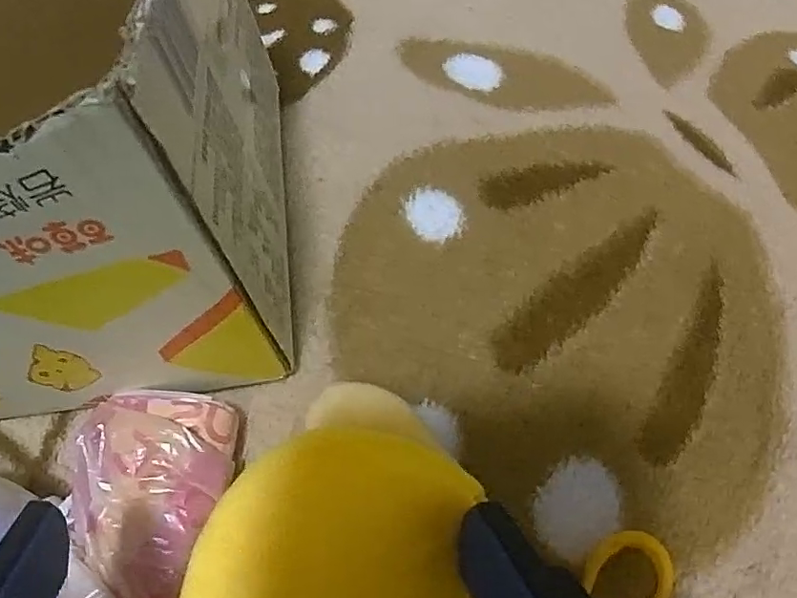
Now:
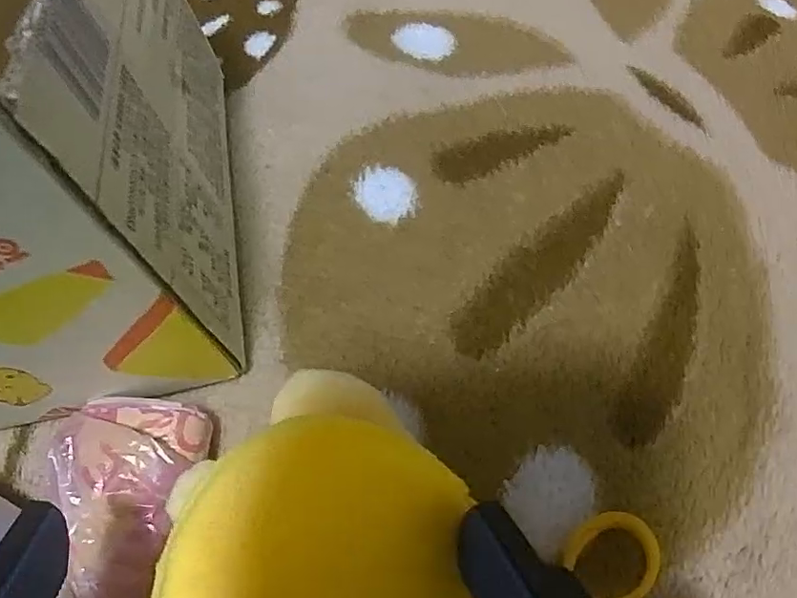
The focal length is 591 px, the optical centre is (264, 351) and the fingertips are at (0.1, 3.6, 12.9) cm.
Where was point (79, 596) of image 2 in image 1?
[108, 579]
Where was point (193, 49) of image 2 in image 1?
[257, 59]
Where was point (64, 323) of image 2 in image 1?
[131, 310]
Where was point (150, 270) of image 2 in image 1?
[227, 265]
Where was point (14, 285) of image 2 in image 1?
[92, 267]
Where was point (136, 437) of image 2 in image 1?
[169, 426]
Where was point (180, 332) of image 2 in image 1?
[241, 329]
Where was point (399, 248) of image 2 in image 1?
[445, 267]
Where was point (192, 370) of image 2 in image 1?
[243, 368]
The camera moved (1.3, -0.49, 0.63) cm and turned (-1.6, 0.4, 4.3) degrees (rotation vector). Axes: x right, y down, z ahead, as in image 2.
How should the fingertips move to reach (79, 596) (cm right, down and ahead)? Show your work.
Match in image 1: (108, 579)
Lens distortion: too large to triangulate
Estimated depth ≈ 13.4 cm
Right of the camera ≈ -4.6 cm
Down from the camera ≈ 6.1 cm
Offset = (right, down, depth) - fingertips = (-4.6, 6.1, 13.4) - (0.1, 3.6, 12.9) = (-4.7, 2.5, 0.5) cm
Is that point where the fingertips would close? no
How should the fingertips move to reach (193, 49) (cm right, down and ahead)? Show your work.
Match in image 1: (257, 59)
Lens distortion: too large to triangulate
Estimated depth ≈ 18.9 cm
Right of the camera ≈ -2.5 cm
Down from the camera ≈ -10.7 cm
Offset = (right, down, depth) - fingertips = (-2.5, -10.7, 18.9) - (0.1, 3.6, 12.9) = (-2.6, -14.3, 6.0) cm
Is that point where the fingertips would close? no
